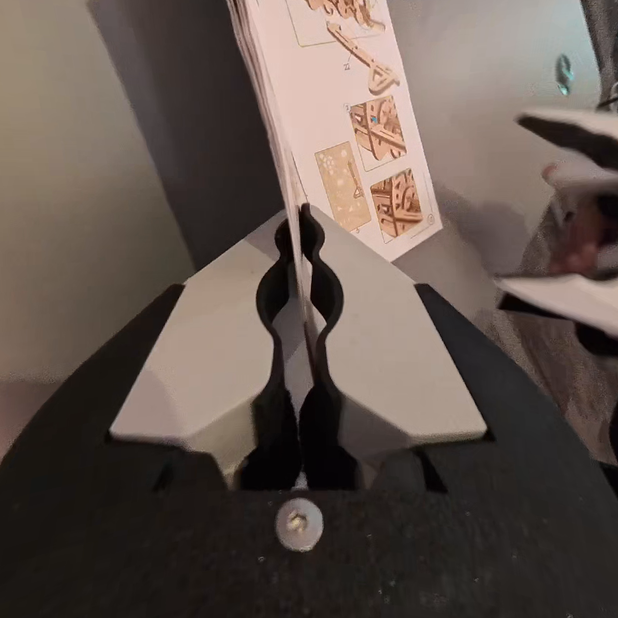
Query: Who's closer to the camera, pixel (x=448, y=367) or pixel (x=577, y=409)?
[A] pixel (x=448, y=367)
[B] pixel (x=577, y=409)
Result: [A] pixel (x=448, y=367)
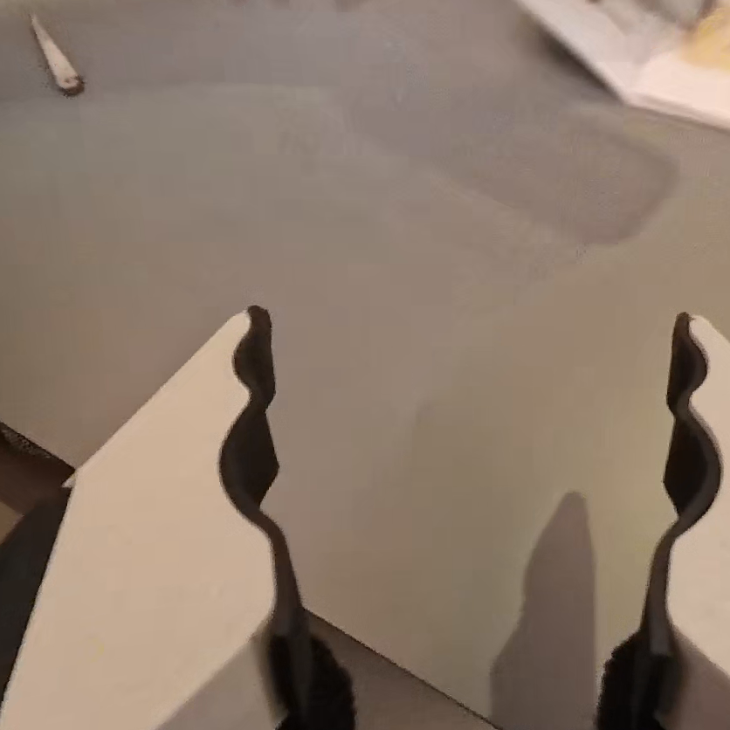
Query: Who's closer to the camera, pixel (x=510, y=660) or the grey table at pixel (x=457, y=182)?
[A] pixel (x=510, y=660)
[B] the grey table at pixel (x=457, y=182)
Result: [A] pixel (x=510, y=660)
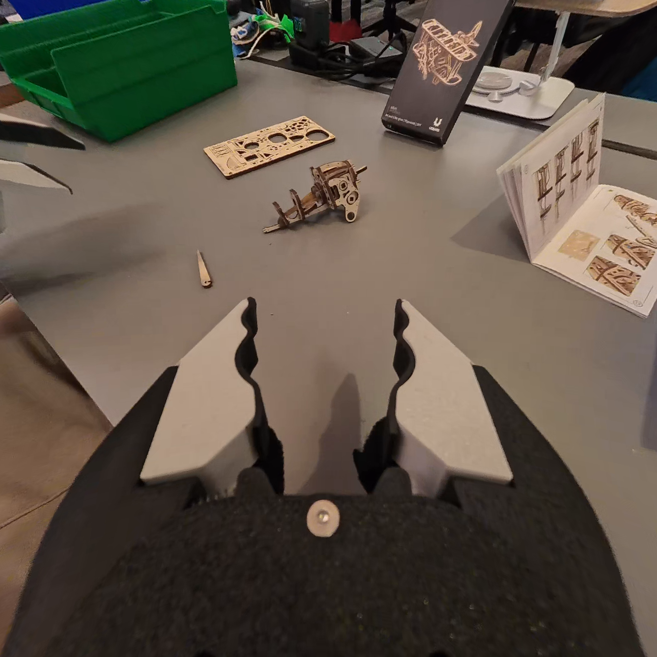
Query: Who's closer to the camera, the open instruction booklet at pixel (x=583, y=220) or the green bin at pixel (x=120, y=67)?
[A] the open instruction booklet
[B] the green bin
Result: [A] the open instruction booklet
